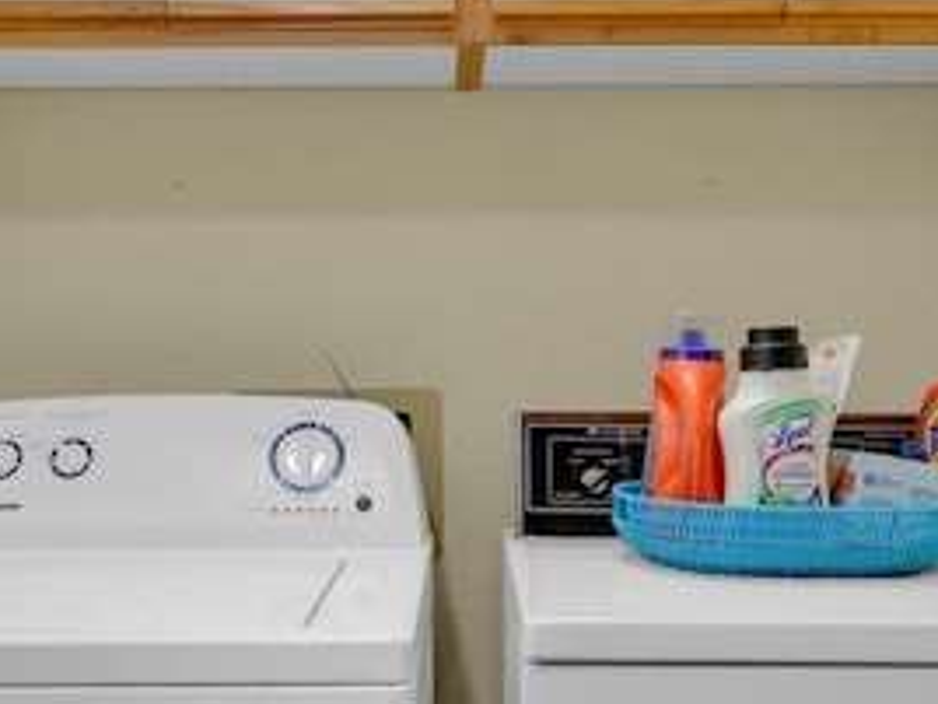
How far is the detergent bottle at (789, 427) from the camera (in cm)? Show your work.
Opposite edges: (798, 328), (757, 506)
Real size: about 19.7 cm
Apparent size = sqrt((798 - 757)^2 + (506 - 328)^2) = 183 px
Focal length: about 1310 px
Distance from the camera = focal length * real size / apparent size = 1310 * 19.7 / 183 = 141.0 cm
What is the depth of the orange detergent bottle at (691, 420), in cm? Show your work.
Opposite edges: (688, 316), (681, 501)
Real size: about 21.1 cm
Apparent size = sqrt((688 - 681)^2 + (501 - 316)^2) = 185 px
Distance from the camera = focal length * real size / apparent size = 1310 * 21.1 / 185 = 149.4 cm
